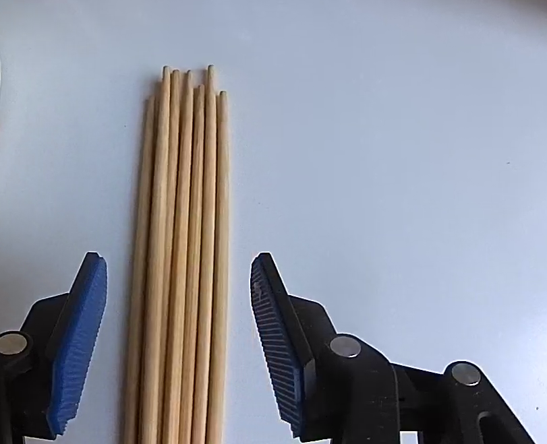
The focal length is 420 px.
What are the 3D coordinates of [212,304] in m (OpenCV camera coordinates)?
(-0.028, 0.040, 0.196)

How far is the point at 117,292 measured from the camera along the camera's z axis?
0.667ft

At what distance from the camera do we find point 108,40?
0.852 feet

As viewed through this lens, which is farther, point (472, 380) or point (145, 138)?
point (145, 138)

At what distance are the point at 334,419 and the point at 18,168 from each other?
24.6 centimetres

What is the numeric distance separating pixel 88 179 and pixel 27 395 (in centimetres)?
18.1

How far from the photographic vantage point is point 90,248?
0.692 feet

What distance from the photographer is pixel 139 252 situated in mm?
206

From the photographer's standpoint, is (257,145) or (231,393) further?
(257,145)

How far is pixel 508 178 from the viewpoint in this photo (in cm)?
20.9

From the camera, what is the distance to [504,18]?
243 mm

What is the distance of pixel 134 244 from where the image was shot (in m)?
0.210

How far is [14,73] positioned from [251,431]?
0.297 metres

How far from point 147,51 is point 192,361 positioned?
0.650 feet

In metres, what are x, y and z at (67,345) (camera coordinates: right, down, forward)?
(-0.042, 0.027, 0.077)

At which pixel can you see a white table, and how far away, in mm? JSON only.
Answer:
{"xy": [411, 131], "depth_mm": 221}

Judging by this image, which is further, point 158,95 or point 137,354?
point 158,95

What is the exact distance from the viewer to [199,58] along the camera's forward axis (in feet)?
0.809
